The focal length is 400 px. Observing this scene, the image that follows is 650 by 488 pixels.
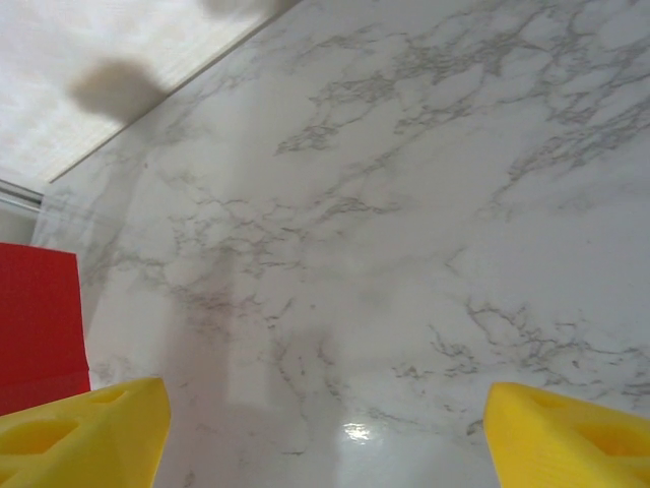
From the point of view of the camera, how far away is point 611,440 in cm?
7.0

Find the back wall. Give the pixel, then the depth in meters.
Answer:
(103,42), 0.445 meters

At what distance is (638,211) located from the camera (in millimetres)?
185

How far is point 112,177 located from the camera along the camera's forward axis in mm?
546

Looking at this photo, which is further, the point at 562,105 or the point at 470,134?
the point at 470,134

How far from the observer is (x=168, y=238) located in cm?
41.7

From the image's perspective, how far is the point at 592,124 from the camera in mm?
207

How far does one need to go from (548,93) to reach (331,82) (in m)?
0.173

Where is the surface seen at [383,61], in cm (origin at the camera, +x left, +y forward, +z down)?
(-4.5, 30.8, -14.4)

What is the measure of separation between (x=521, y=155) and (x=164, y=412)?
8.59 inches

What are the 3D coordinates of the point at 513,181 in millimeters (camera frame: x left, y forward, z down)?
(-106, 223, -37)

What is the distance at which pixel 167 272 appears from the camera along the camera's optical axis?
0.398 meters

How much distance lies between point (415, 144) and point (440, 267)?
0.088m

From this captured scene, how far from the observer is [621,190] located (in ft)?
0.627

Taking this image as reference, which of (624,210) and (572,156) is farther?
(572,156)

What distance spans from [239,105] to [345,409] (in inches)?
12.33

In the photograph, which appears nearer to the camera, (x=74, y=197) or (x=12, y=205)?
(x=74, y=197)

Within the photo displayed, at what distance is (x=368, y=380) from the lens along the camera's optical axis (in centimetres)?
23.9
